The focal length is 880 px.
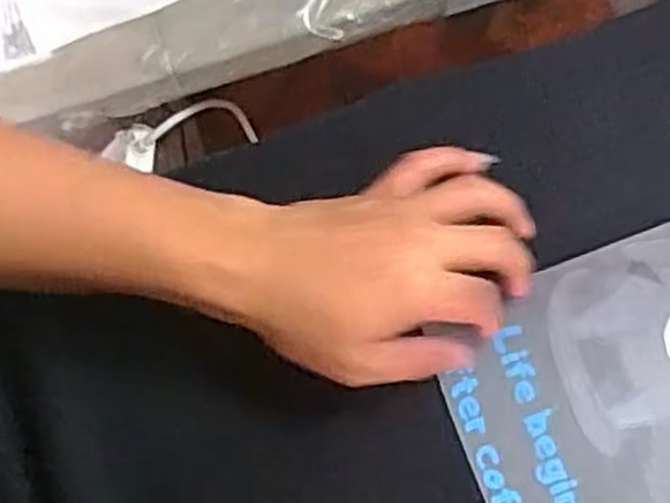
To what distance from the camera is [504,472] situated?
45.4 cm

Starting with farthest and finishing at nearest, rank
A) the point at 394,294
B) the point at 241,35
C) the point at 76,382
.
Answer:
the point at 241,35
the point at 76,382
the point at 394,294

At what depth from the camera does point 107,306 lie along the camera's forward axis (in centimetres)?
43.9

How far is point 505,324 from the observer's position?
46.9cm

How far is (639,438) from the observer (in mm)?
455

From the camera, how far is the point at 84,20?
67.1 centimetres

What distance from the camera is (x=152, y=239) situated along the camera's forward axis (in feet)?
1.31

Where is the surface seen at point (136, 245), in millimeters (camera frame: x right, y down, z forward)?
(-87, -3, 401)

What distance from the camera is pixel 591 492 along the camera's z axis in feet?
1.48

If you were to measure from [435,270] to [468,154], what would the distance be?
78mm

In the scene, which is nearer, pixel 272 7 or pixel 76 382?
pixel 76 382

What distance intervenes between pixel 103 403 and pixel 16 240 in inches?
3.77

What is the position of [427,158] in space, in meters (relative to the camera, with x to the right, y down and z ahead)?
(0.048, -0.048, 0.448)

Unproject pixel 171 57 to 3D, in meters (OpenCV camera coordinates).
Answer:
(-0.119, -0.143, 0.658)

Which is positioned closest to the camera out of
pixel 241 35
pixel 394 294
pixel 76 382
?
pixel 394 294

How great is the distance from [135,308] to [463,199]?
169 millimetres

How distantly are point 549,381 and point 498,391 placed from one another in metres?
0.03

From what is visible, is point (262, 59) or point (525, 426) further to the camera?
point (262, 59)

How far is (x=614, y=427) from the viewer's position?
457 millimetres

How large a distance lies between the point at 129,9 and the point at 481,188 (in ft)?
1.18

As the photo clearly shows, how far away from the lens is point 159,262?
404 millimetres

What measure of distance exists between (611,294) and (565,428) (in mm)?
77

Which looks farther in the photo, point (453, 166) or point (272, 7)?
point (272, 7)
